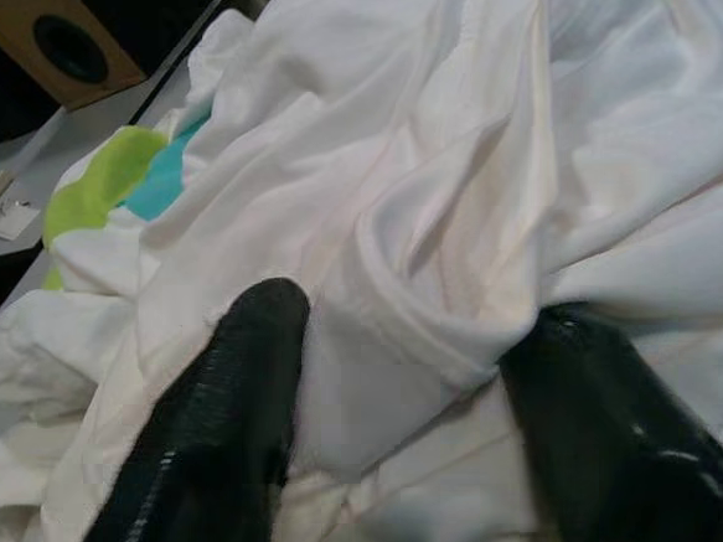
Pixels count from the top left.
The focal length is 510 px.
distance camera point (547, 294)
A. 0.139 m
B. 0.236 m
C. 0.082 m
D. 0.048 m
C
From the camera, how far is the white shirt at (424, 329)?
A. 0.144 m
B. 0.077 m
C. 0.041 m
B
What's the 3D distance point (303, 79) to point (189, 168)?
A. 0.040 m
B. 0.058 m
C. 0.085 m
B
